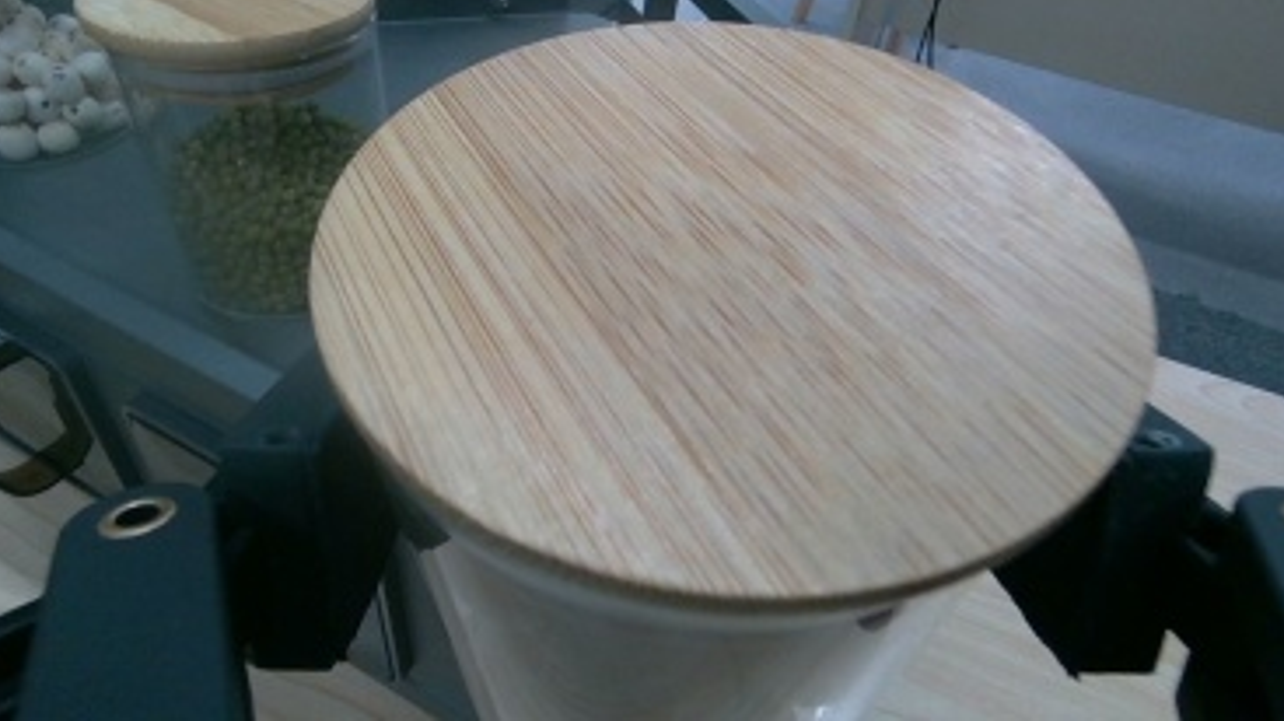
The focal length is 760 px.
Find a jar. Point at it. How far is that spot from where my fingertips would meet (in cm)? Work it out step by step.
Where the fingertips would meet: pixel (667, 346), depth ≈ 11.2 cm
Jar: pixel (708, 579), depth ≈ 3.9 cm
Ahead = object depth - fingertip depth = 3.9 - 11.2 = -7.3 cm
Right of the fingertips ≈ -0.4 cm
Down from the fingertips ≈ 0.8 cm
Distance = sqrt(ahead^2 + right^2 + down^2) = sqrt((-7.3)^2 + (-0.4)^2 + 0.8^2) = 7.4 cm
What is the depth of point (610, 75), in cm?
6.8
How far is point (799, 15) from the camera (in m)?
2.378
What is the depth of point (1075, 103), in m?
2.152
